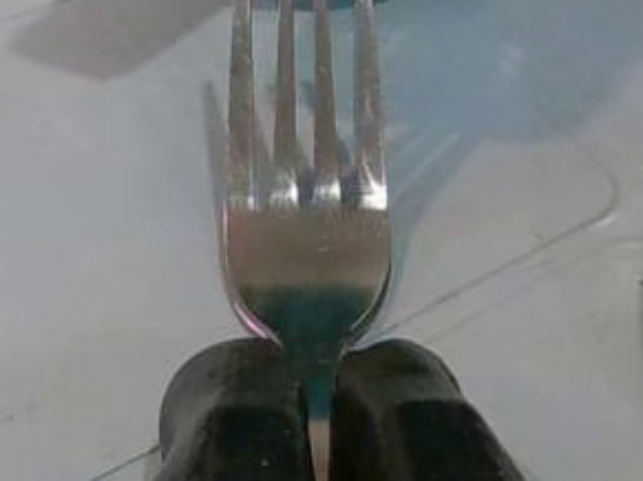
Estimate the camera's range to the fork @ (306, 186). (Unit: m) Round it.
Around 0.13 m.
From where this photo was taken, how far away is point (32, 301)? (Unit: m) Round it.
Somewhere near 0.12 m.
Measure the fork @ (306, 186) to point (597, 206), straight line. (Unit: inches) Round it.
2 in or so.
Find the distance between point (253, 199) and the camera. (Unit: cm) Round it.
The camera is 13 cm from point (253, 199).
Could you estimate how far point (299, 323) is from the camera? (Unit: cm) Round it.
12 cm from the camera.
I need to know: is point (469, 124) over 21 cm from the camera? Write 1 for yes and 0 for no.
0
